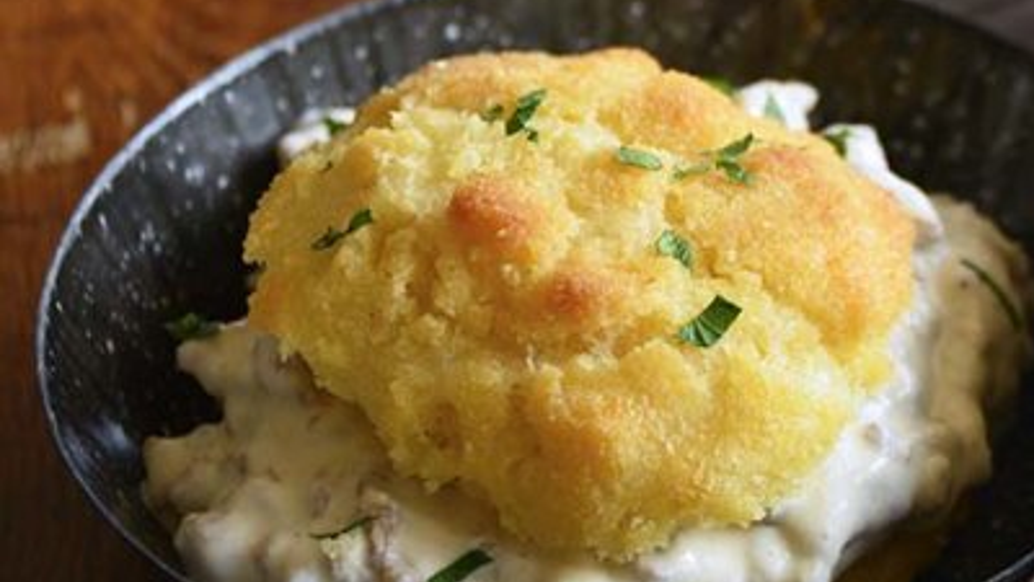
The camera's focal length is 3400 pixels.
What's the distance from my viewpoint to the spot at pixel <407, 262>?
42.4 cm
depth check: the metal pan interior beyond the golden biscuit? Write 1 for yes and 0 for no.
1
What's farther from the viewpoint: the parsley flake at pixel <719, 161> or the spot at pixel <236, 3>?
the spot at pixel <236, 3>
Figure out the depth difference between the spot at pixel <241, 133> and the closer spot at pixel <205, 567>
7.0 cm
